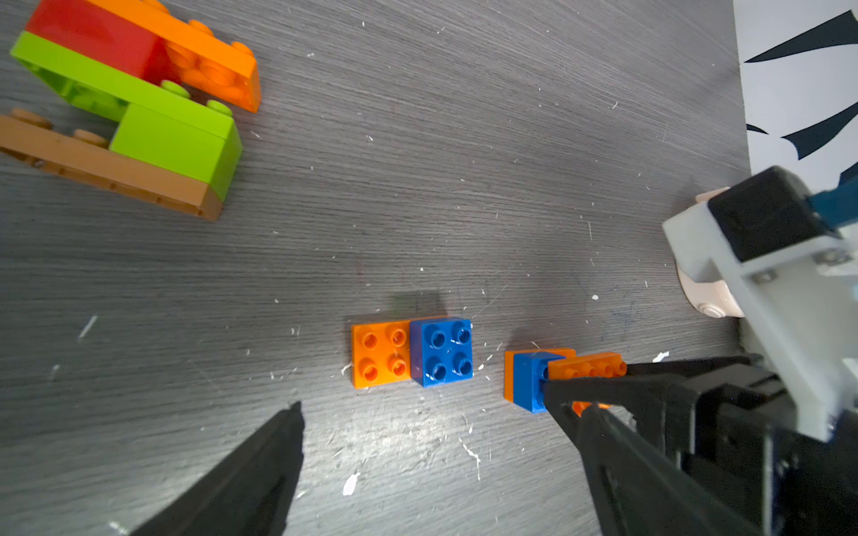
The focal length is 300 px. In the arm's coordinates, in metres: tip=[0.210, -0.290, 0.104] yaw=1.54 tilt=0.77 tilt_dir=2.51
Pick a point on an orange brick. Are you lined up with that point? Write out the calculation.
Orange brick: at (380, 341)
Going straight down, the gripper lands at: (367, 377)
Gap right in the image: about 0.007 m
Gap up in the image: about 0.017 m
Image right, in the arm's axes = (cos(yaw), sin(yaw)) = (cos(1.54), sin(1.54)) = (0.031, 1.000)
Image up, in the arm's axes = (-sin(yaw), cos(yaw)) = (-1.000, 0.031)
Move = gap right * image right + gap up * image up = 0.007 * (0.031, 1.000) + 0.017 * (-1.000, 0.031) = (-0.017, 0.008) m
New position = tip + move = (0.210, -0.290) + (-0.017, 0.008) = (0.193, -0.282) m
Length of the move = sqrt((-0.017)^2 + 0.008^2) = 0.019 m
Lined up (within 0.02 m)? 0.019 < 0.02, so yes
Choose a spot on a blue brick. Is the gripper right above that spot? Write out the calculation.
Blue brick: at (442, 356)
Going straight down, the gripper lands at: (367, 377)
Gap right in the image: about 0.036 m
Gap up in the image: about 0.010 m
Image right, in the arm's axes = (cos(yaw), sin(yaw)) = (cos(1.54), sin(1.54)) = (0.031, 1.000)
Image up, in the arm's axes = (-sin(yaw), cos(yaw)) = (-1.000, 0.031)
Move = gap right * image right + gap up * image up = 0.036 * (0.031, 1.000) + 0.010 * (-1.000, 0.031) = (-0.009, 0.036) m
New position = tip + move = (0.210, -0.290) + (-0.009, 0.036) = (0.201, -0.254) m
Length of the move = sqrt((-0.009)^2 + 0.036^2) = 0.037 m
Lined up (within 0.02 m)? 0.037 >= 0.02, so no
